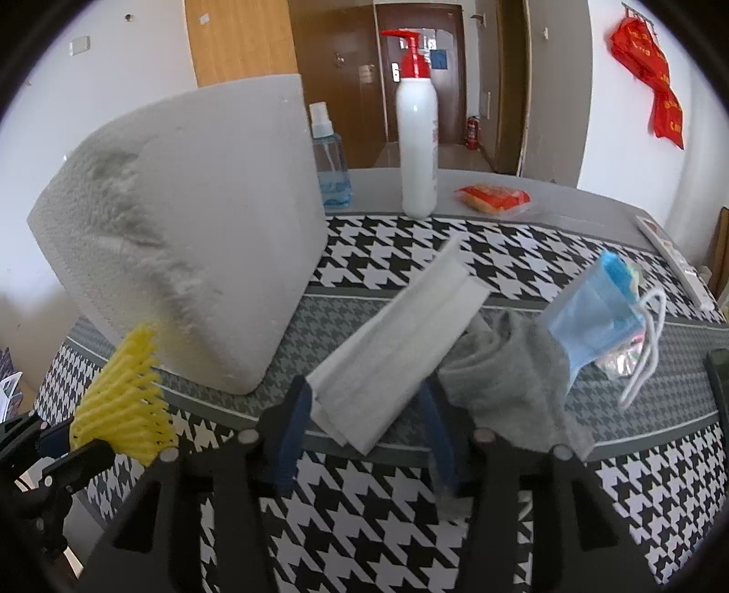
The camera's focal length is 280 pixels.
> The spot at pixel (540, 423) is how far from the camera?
3.7 inches.
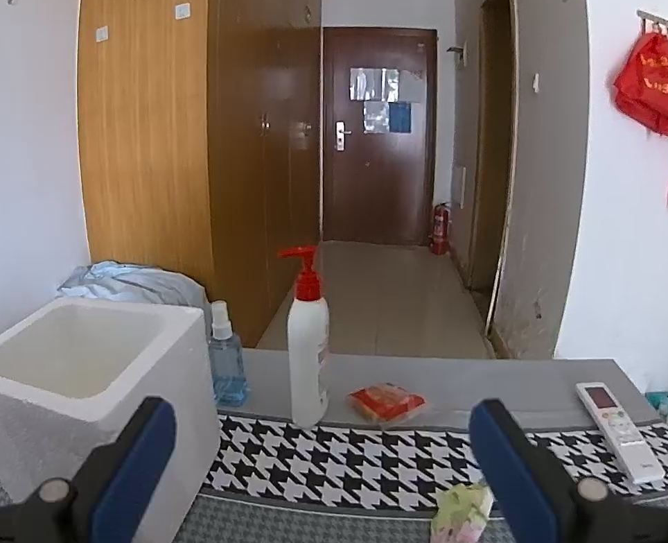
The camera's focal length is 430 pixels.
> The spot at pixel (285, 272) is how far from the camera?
106.1 inches.
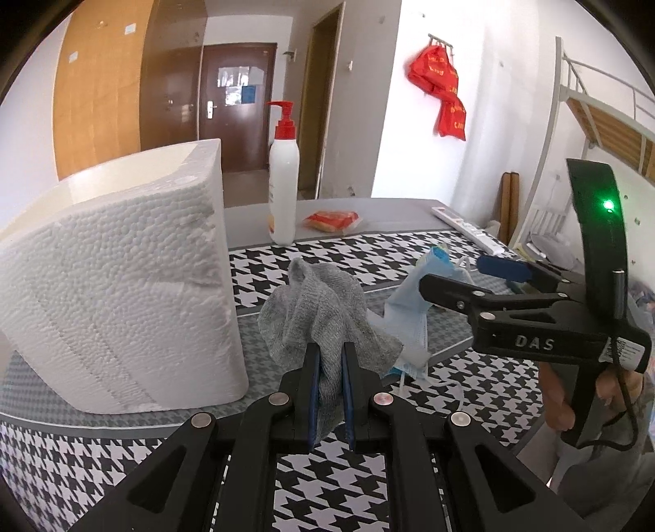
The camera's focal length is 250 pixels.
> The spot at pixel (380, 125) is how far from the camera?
46.1 inches.
